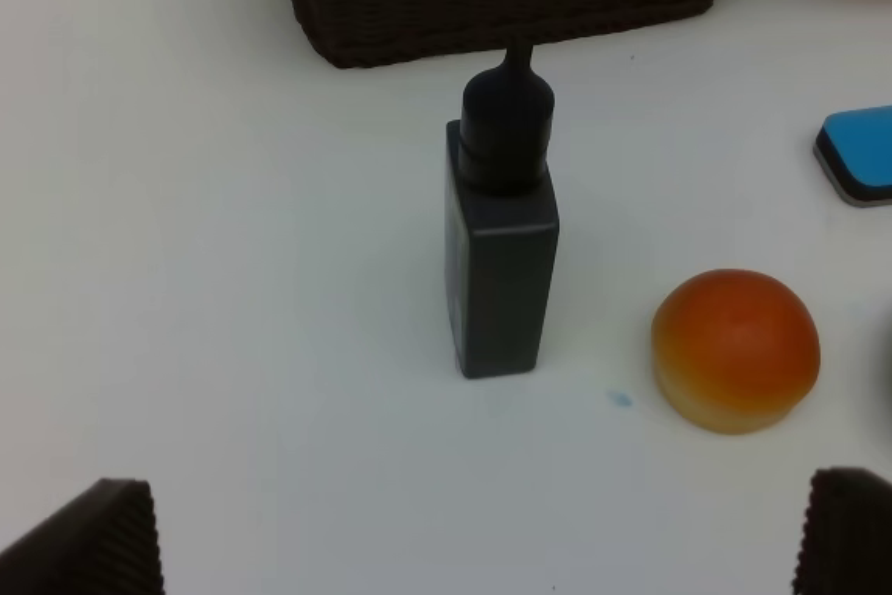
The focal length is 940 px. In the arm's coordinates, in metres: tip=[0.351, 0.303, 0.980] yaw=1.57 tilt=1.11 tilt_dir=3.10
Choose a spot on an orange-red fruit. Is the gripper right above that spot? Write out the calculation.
Orange-red fruit: at (734, 334)
Where the gripper would land: below the picture
Gap right in the picture ≈ 0.122 m
Gap up in the picture ≈ 0.166 m
Picture right, in the arm's axes = (cos(yaw), sin(yaw)) = (cos(1.57), sin(1.57)) = (0.001, 1.000)
Picture up, in the arm's axes = (-sin(yaw), cos(yaw)) = (-1.000, 0.001)
Move = gap right × picture right + gap up × picture up = 0.122 × (0.001, 1.000) + 0.166 × (-1.000, 0.001) = (-0.166, 0.122) m
New position = tip + move = (0.351, 0.303) + (-0.166, 0.122) = (0.185, 0.425) m
Length of the move = √((-0.166)² + 0.122²) = 0.206 m
Lined up (within 0.02 m)? 0.206 ≥ 0.02, so no
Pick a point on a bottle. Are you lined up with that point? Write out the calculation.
Bottle: at (502, 221)
Where the gripper would land: below the picture
Gap right in the picture ≈ 0.024 m
Gap up in the picture ≈ 0.172 m
Picture right, in the arm's axes = (cos(yaw), sin(yaw)) = (cos(1.57), sin(1.57)) = (0.001, 1.000)
Picture up, in the arm's axes = (-sin(yaw), cos(yaw)) = (-1.000, 0.001)
Move = gap right × picture right + gap up × picture up = 0.024 × (0.001, 1.000) + 0.172 × (-1.000, 0.001) = (-0.172, 0.024) m
New position = tip + move = (0.351, 0.303) + (-0.172, 0.024) = (0.179, 0.327) m
Length of the move = √((-0.172)² + 0.024²) = 0.174 m
Lined up (within 0.02 m)? 0.174 ≥ 0.02, so no
